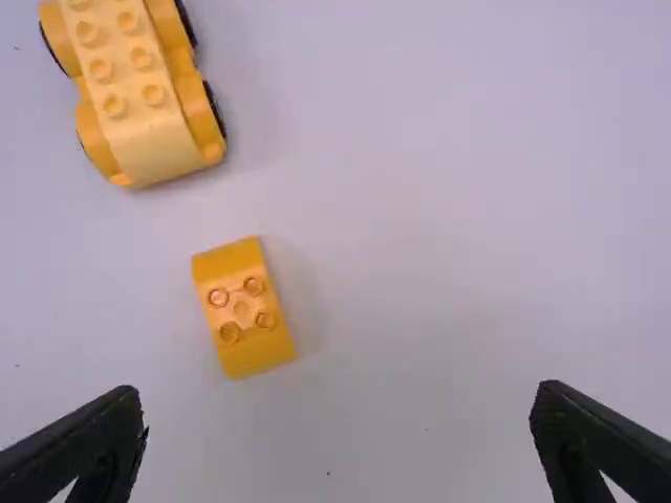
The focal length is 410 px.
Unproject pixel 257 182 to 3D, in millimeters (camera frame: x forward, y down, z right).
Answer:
(207, -37, -40)

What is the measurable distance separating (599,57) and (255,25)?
19.4 centimetres

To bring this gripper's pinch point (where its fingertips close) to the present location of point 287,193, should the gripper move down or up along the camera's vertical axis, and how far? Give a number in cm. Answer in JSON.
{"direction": "up", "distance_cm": 6.7}

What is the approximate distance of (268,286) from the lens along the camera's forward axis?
0.598 ft

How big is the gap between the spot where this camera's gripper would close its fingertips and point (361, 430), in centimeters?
12.1

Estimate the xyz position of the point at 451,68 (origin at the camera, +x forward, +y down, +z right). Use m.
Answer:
(0.222, -0.102, 0.062)

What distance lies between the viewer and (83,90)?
175 mm

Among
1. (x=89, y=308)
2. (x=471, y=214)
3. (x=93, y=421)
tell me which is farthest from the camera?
(x=471, y=214)

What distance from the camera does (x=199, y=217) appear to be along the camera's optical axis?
0.203 m

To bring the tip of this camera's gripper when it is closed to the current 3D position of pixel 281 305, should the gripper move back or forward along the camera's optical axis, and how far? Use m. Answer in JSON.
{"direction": "forward", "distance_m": 0.109}

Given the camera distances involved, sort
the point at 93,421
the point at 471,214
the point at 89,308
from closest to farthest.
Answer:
1. the point at 93,421
2. the point at 89,308
3. the point at 471,214

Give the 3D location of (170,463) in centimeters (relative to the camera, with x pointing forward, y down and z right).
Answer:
(19.4, 9.9, -7.9)

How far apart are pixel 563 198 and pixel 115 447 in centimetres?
23.1

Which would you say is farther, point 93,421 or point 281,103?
point 281,103

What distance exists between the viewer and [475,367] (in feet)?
0.695

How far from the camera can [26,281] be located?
19.3cm

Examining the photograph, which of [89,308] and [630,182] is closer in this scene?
[89,308]

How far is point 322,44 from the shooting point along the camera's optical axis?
216 mm

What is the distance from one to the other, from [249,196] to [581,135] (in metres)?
0.186

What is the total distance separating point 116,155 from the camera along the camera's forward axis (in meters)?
0.168

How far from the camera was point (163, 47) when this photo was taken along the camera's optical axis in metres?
0.179

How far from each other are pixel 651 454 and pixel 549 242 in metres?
0.178

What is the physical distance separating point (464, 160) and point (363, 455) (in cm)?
16.1

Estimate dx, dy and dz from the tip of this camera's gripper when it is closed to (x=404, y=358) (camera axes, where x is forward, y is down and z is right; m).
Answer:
(0.114, 0.017, 0.033)

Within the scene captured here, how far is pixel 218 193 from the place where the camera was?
0.205m

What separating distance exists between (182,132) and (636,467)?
17.6 centimetres

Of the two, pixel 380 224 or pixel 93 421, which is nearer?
pixel 93 421
